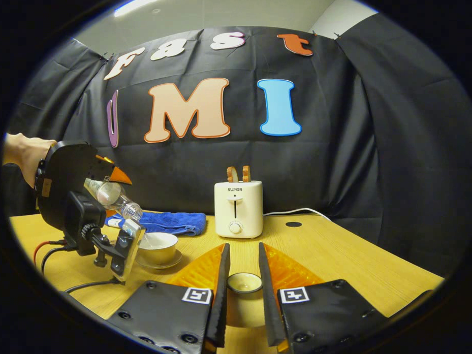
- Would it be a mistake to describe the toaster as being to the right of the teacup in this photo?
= no
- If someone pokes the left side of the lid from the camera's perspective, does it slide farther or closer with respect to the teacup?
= farther
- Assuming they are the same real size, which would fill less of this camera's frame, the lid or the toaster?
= the toaster
